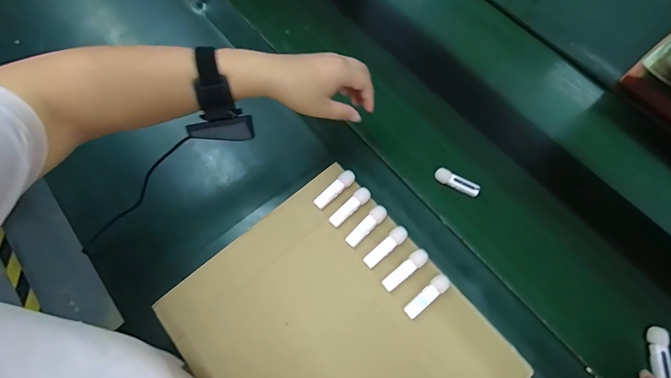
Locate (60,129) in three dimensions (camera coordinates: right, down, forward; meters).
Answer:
(-0.247, -0.054, 0.303)

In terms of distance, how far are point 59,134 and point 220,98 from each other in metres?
0.146

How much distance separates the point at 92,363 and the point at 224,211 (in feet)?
1.000

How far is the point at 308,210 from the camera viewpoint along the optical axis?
0.453 meters

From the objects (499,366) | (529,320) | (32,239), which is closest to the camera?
(499,366)

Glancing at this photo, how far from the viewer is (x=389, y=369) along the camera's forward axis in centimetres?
39.1

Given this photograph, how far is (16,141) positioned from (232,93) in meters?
0.183

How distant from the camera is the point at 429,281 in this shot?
0.410m

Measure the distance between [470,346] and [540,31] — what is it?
1.875ft

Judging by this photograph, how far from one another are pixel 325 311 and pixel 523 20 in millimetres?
630

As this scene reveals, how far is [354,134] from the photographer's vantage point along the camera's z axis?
20.41 inches

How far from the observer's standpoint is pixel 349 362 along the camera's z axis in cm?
39.5

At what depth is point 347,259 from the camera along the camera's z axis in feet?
1.415

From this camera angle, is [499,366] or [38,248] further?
[38,248]

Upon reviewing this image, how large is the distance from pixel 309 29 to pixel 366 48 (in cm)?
11.6

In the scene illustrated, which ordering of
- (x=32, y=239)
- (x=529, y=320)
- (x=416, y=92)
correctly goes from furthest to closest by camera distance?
(x=32, y=239), (x=416, y=92), (x=529, y=320)

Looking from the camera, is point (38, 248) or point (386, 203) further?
point (38, 248)

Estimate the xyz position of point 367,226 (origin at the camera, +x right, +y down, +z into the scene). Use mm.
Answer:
(42, 49, 434)

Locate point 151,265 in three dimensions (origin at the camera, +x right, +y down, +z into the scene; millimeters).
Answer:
(-273, 113, 501)

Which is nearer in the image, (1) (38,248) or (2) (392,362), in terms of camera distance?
(2) (392,362)

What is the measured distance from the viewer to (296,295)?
0.424 metres

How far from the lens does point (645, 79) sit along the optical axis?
54.1 cm

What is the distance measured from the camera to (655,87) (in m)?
0.537
